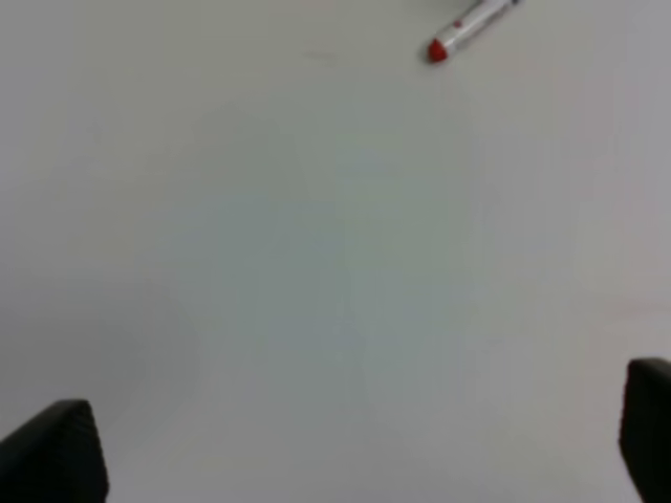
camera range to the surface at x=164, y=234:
0.408 m
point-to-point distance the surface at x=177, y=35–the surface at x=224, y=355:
0.230 m
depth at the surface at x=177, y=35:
0.452 m
